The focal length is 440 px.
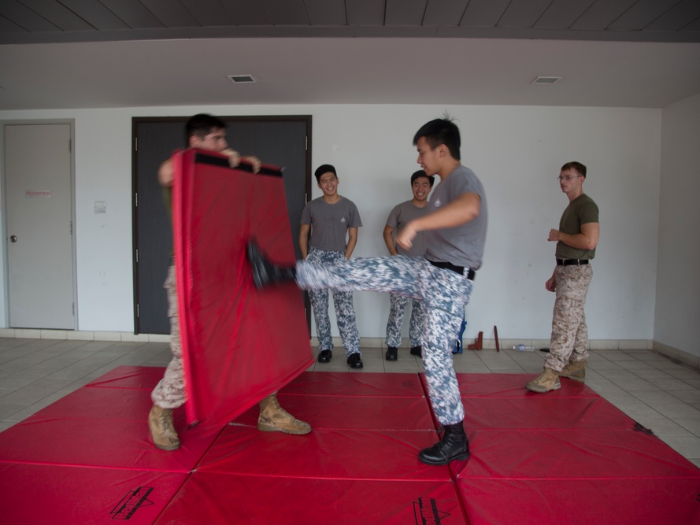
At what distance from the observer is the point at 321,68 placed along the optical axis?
365cm

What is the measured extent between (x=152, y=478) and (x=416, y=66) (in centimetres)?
339

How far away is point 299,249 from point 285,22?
7.82 ft

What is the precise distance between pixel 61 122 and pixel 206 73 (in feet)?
7.65

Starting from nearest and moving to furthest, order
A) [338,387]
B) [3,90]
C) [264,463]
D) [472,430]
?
[264,463], [472,430], [338,387], [3,90]

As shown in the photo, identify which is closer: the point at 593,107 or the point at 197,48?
the point at 197,48

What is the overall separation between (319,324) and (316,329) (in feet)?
1.46

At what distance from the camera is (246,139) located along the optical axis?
4782 mm

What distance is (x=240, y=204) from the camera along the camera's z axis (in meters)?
2.18

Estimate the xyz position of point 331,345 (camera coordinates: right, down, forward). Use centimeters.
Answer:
(-18, 82, 429)

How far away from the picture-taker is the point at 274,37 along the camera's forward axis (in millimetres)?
3071

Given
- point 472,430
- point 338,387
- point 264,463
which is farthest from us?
point 338,387

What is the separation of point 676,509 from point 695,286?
3.16 m

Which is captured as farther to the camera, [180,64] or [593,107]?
[593,107]

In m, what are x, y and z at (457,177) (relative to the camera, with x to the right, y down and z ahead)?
(0.53, -0.42, 2.14)

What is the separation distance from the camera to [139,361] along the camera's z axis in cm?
417

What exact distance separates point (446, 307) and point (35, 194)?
511 cm

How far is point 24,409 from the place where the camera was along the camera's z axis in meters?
2.99

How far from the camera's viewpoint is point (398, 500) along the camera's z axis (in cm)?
189

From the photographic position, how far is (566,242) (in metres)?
3.20

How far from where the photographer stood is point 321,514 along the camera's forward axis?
179cm

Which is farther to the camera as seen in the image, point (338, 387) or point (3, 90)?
point (3, 90)

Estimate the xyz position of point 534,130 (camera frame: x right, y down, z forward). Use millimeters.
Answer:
(1974, -1418, 4670)
